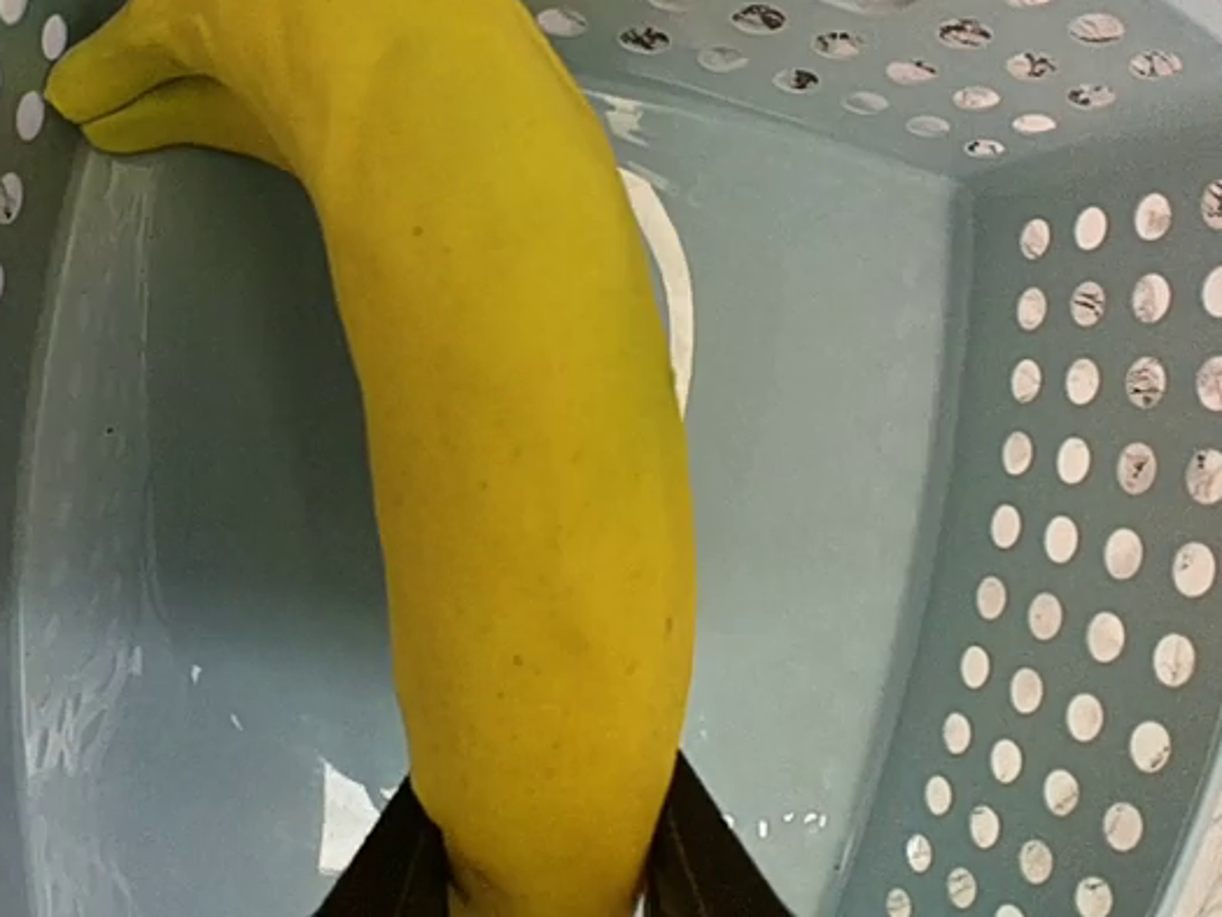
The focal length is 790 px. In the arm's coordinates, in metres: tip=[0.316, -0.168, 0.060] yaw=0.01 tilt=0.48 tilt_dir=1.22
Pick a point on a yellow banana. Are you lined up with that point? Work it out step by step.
Yellow banana: at (385, 71)
Spot straight below the gripper: (551, 782)
Gap right in the picture: about -0.018 m
Gap up in the picture: about 0.082 m
Picture right, in the arm's axes = (cos(yaw), sin(yaw)) = (cos(0.01), sin(0.01)) = (1.000, 0.010)
Picture up, in the arm's axes = (-sin(yaw), cos(yaw)) = (-0.010, 1.000)
Move = gap right * picture right + gap up * picture up = -0.018 * (1.000, 0.010) + 0.082 * (-0.010, 1.000) = (-0.019, 0.082) m
Target = tip + move = (0.316, -0.168) + (-0.019, 0.082) = (0.297, -0.086) m
Length of the move = sqrt((-0.019)^2 + 0.082^2) = 0.084 m
Lined up (within 0.02 m)? 0.084 >= 0.02, so no
